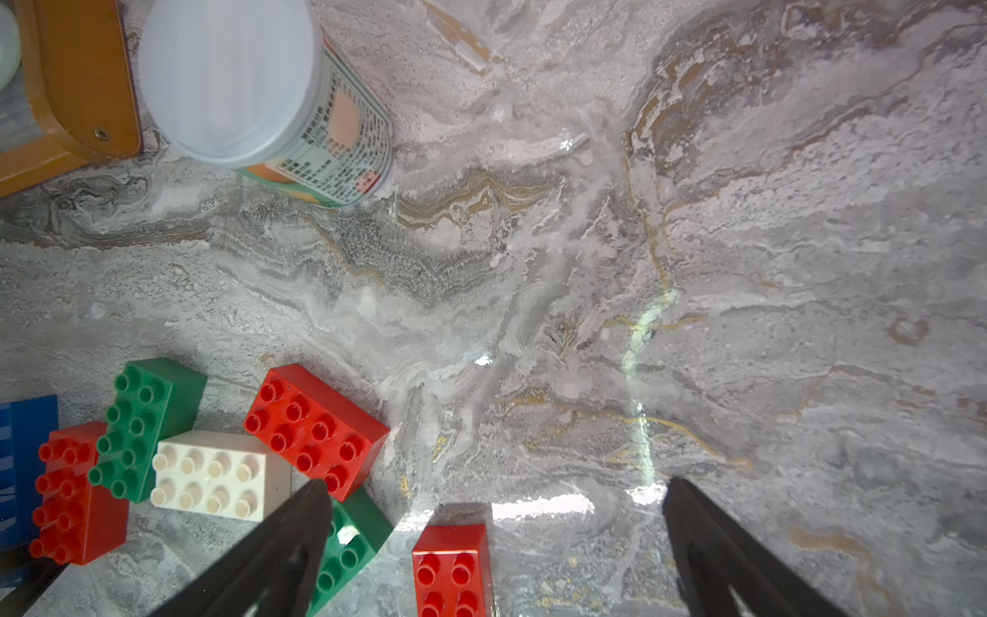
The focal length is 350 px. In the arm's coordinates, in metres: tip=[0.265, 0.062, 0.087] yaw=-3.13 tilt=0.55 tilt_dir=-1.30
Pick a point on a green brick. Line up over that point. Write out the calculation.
Green brick: pixel (152, 412)
Spot straight below the gripper: (519, 423)
Offset right in the picture ≈ -0.191 m
Offset up in the picture ≈ 0.000 m
Picture right, in the arm's axes = (cos(yaw), sin(yaw)) = (cos(-3.13), sin(-3.13)) = (-1.000, -0.012)
Picture up, in the arm's axes = (-sin(yaw), cos(yaw)) = (0.012, -1.000)
Move = offset right × picture right + offset up × picture up = -0.191 × (-1.000, -0.012) + 0.000 × (0.012, -1.000) = (0.191, 0.002) m
Goal = tip + move = (0.265, 0.062) + (0.191, 0.002) = (0.456, 0.064) m
Distance to move = √(0.191² + 0.002²) = 0.191 m
Already lined up (within 0.02 m)? 0.191 ≥ 0.02, so no
